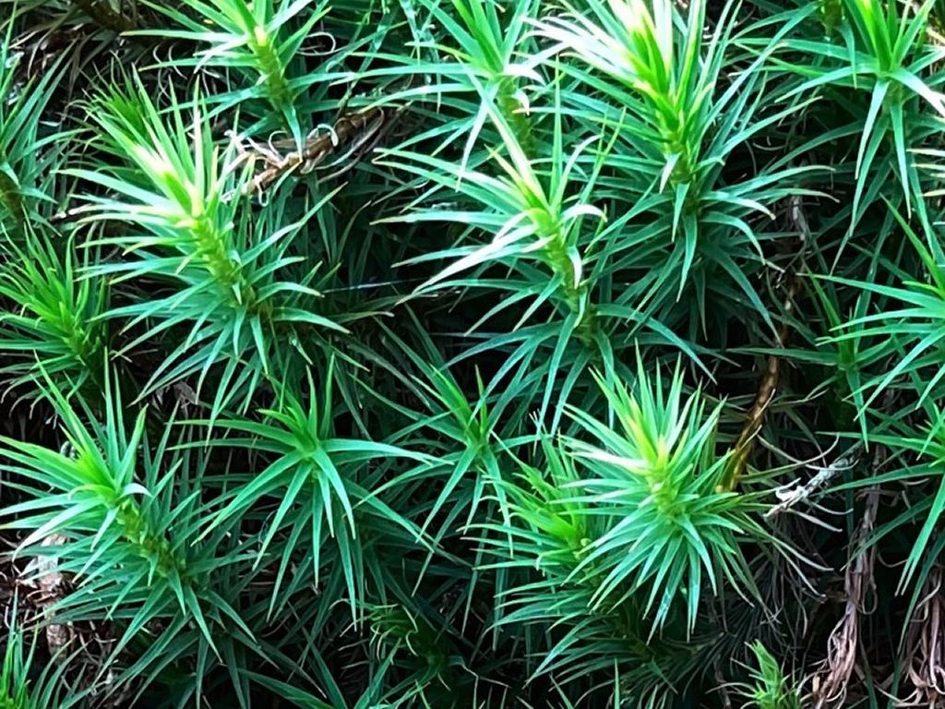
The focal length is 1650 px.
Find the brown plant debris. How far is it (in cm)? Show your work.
Location: (314, 149)
Opposite edges: (242, 190), (388, 120)
Span in pixels = √((388 - 242)² + (190 - 120)²) = 162 px
Actual span ≈ 1.3 cm
Distance from the camera = focal length · actual span / span in pixels = 1650 · 1.3 / 162 = 13.2 cm
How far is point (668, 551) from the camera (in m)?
0.122
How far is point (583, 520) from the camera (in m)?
0.124
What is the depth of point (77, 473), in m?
0.127
